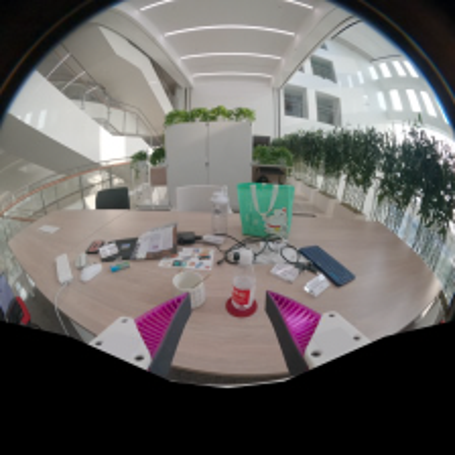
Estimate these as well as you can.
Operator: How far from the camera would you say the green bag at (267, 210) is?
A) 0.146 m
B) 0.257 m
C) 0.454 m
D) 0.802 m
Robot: D)
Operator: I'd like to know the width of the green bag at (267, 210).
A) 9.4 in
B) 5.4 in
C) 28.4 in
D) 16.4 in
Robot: A)
